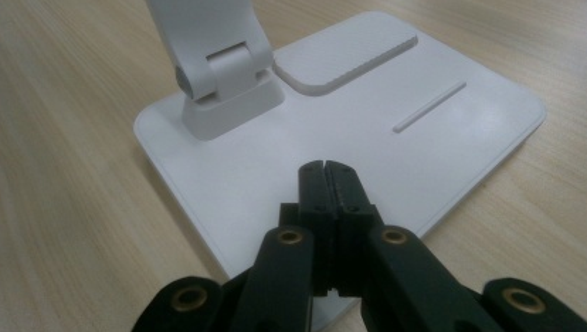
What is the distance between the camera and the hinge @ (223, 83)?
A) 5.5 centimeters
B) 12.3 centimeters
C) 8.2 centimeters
B
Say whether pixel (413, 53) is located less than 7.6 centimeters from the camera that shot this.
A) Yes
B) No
B
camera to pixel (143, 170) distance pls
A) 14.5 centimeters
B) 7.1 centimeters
A
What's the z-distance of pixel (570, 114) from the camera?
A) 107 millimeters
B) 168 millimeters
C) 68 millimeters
B
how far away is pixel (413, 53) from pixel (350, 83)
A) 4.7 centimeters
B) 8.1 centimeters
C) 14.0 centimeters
A
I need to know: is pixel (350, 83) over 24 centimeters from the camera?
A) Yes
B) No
B
